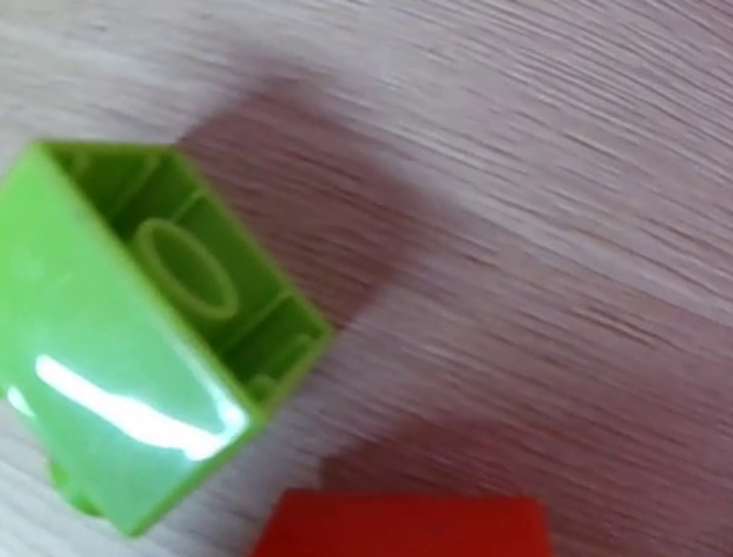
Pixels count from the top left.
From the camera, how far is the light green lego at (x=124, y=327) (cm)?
5.3 cm or so.
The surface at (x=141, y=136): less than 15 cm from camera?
yes
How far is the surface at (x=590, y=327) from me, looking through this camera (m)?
Depth: 0.079 m.
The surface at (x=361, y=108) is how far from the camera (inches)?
The camera is 3.1 in from the surface at (x=361, y=108).
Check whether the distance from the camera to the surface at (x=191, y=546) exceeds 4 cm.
yes
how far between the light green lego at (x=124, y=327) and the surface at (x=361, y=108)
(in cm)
Roughly 4.0 cm in a straight line.
